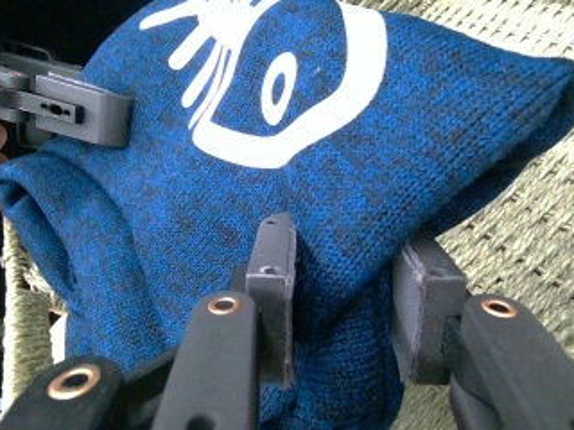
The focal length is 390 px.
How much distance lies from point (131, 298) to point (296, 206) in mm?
77

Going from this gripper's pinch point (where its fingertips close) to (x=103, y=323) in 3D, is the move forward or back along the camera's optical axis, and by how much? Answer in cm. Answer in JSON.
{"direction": "forward", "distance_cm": 2.1}

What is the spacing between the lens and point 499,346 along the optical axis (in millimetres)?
56

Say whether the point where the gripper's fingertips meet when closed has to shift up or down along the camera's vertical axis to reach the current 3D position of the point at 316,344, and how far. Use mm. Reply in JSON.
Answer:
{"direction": "down", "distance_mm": 22}

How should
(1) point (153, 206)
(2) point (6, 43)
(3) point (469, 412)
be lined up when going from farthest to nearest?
(2) point (6, 43)
(1) point (153, 206)
(3) point (469, 412)

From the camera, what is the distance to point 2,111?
180 millimetres

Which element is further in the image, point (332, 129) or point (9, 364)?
point (9, 364)

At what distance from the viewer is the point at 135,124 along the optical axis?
0.19 m

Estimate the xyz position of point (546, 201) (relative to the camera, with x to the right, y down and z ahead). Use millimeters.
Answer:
(133, -7, 195)

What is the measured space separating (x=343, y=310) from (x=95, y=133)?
152mm

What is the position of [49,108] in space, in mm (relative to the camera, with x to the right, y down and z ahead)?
(-107, -48, 177)

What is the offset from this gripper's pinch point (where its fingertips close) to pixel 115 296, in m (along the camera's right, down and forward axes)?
(-0.071, 0.022, 0.024)

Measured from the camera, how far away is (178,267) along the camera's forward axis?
0.420 feet

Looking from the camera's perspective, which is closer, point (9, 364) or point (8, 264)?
point (9, 364)

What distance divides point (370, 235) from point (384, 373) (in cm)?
3.2

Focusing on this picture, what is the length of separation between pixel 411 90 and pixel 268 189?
45mm

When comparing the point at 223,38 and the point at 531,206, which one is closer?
the point at 223,38

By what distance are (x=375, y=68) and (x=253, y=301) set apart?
0.06m

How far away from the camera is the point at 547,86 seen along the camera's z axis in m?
0.07

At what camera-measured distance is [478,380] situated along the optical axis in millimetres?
60

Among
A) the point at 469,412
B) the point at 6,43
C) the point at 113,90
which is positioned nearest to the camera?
the point at 469,412

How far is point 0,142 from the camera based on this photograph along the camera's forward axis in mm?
216

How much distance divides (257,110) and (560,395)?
4.07 inches

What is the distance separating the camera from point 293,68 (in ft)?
0.36

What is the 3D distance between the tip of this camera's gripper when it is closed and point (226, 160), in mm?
44

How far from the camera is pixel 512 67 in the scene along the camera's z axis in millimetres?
69

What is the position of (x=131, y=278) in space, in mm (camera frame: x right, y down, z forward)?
(-56, 23, 143)
